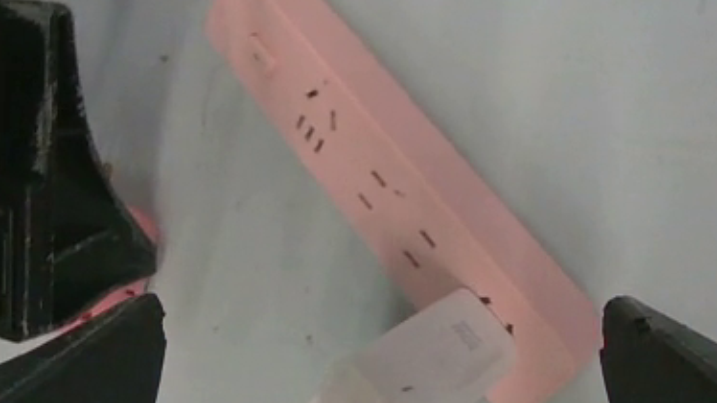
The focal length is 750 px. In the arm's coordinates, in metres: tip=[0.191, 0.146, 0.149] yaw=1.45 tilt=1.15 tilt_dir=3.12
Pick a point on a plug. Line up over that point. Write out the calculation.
Plug: at (405, 388)
Where the gripper would land: (446, 351)
Error right in the image: about -0.010 m
Error up in the image: about -0.011 m
Image right, in the arm's axes = (cos(yaw), sin(yaw)) = (cos(1.45), sin(1.45)) = (0.121, 0.993)
Image up, in the arm's axes = (-sin(yaw), cos(yaw)) = (-0.993, 0.121)
Move = error right * image right + error up * image up = -0.010 * (0.121, 0.993) + (-0.011) * (-0.993, 0.121) = (0.010, -0.011) m
Goal = tip + move = (0.191, 0.146) + (0.010, -0.011) = (0.201, 0.135) m
Length of the move = sqrt(0.010^2 + (-0.011)^2) = 0.015 m
Already lined up (within 0.02 m)? 0.015 < 0.02, so yes
